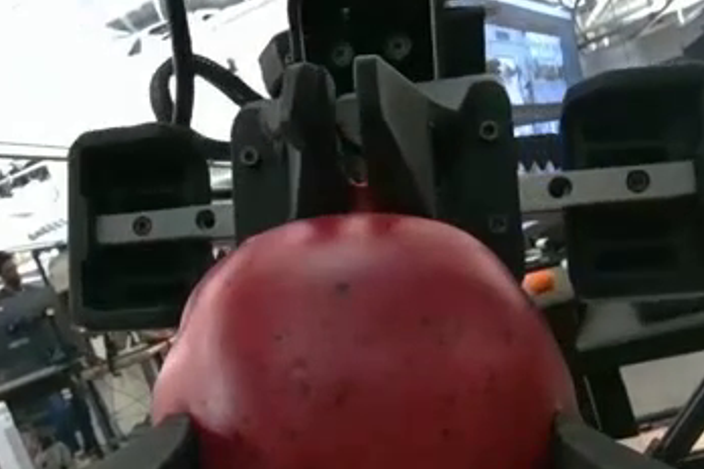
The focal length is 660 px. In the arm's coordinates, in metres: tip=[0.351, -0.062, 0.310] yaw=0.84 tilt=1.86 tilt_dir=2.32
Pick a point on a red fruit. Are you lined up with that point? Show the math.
Red fruit: pixel (365, 374)
Spot straight below the gripper: (369, 443)
Gap right in the picture ≈ 0.001 m
Gap up in the picture ≈ -0.014 m (measured parallel to the ground, though from here the point appears above the landing spot)
Picture right, in the arm's axes = (cos(yaw), sin(yaw)) = (cos(0.84), sin(0.84)) = (0.667, 0.745)
Picture up, in the arm's axes = (-sin(yaw), cos(yaw)) = (-0.745, 0.667)
Move = gap right × picture right + gap up × picture up = 0.001 × (0.667, 0.745) + (-0.014) × (-0.745, 0.667) = (0.011, -0.009) m
Goal = tip + move = (0.351, -0.062) + (0.011, -0.009) = (0.362, -0.071) m
Length of the move = √(0.011² + (-0.009)²) = 0.014 m
Lined up (within 0.02 m)? 0.014 < 0.02, so yes
